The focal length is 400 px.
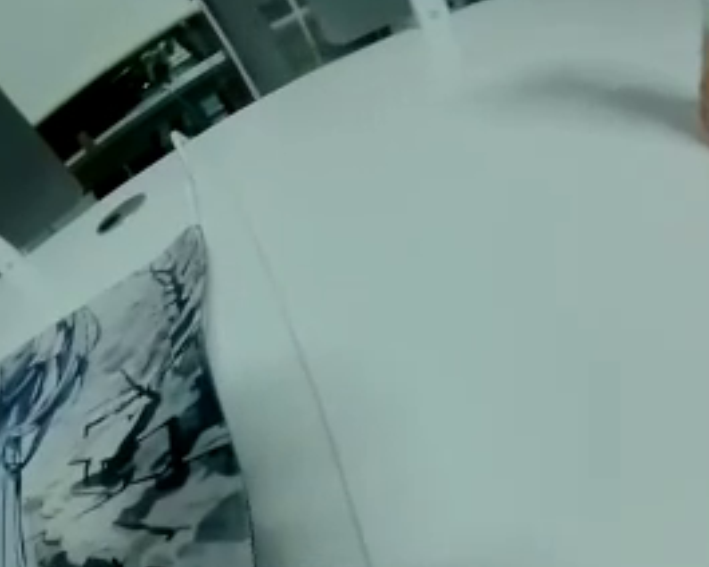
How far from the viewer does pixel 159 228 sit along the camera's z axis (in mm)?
299

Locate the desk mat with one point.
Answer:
[6,458]

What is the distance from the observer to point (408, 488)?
0.108m

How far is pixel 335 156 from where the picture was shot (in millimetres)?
286

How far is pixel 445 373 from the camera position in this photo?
135 millimetres

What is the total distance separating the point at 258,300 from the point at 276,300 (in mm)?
11

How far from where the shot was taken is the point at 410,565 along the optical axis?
0.091 metres

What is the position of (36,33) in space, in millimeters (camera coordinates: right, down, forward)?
(-397, -392, 437)

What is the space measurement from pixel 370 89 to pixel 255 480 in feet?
1.129

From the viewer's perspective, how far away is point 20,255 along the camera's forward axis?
1.356ft

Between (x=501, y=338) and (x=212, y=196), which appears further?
(x=212, y=196)

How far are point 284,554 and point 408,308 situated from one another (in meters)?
0.098

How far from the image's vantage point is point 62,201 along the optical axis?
423 millimetres

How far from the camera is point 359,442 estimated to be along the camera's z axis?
0.122 meters

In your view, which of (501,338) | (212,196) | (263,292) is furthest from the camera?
(212,196)

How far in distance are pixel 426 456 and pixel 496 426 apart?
2.2cm

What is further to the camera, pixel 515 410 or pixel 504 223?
pixel 504 223

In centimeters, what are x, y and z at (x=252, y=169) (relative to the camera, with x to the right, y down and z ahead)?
(-7.5, -9.1, 31.8)
